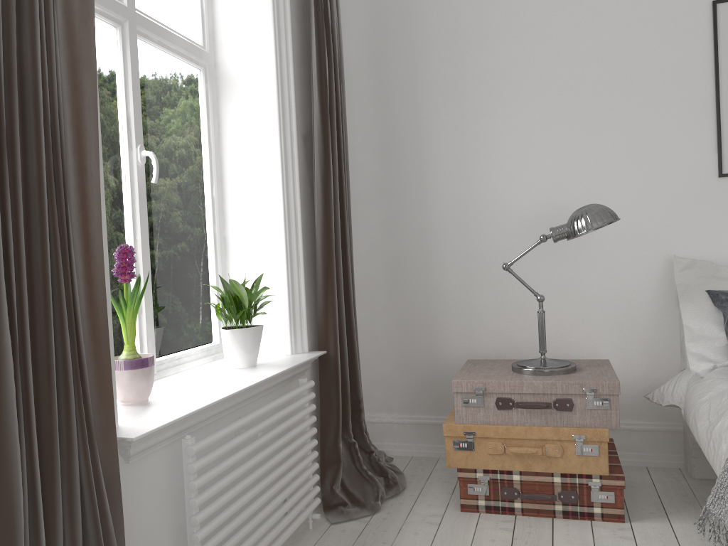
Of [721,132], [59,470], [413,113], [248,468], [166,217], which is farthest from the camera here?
[413,113]

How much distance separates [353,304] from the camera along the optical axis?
10.1ft

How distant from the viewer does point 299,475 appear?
7.86 feet

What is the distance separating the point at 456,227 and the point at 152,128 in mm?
1611

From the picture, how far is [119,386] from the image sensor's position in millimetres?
1825

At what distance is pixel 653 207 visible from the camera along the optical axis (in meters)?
3.01

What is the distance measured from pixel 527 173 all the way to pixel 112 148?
198 centimetres

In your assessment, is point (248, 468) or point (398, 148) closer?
point (248, 468)

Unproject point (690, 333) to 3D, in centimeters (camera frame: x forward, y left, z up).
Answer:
(264, -137, -25)

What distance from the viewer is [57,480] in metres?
1.27

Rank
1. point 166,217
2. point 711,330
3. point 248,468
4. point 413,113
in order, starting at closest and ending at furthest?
point 248,468, point 166,217, point 711,330, point 413,113

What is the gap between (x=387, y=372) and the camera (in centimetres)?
343

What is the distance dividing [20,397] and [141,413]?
553mm

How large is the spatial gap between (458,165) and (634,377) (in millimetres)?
1364

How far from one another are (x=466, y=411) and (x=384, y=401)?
0.90m

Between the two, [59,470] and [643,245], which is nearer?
[59,470]

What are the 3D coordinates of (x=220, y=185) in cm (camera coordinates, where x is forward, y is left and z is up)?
(274, 63, 38)

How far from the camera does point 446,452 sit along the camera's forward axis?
2.62 m

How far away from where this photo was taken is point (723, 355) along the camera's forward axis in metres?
2.51

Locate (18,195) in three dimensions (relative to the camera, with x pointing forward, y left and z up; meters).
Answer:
(1.23, 0.67, 0.15)

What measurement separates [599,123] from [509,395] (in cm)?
144

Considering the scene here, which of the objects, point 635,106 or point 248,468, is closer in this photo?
point 248,468

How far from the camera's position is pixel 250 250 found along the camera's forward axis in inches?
107
